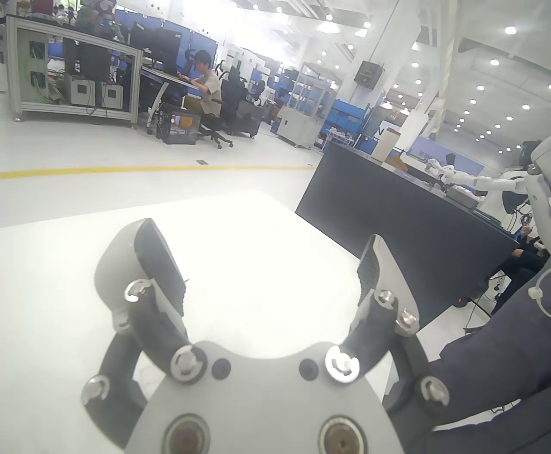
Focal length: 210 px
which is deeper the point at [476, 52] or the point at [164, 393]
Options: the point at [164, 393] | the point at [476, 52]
the point at [476, 52]
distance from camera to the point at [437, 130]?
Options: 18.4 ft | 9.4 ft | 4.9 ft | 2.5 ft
18.4 ft
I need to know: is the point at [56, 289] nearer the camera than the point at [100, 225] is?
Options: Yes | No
Yes
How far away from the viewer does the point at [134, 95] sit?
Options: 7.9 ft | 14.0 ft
7.9 ft
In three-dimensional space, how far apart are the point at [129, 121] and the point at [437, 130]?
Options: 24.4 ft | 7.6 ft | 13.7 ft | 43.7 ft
24.4 ft
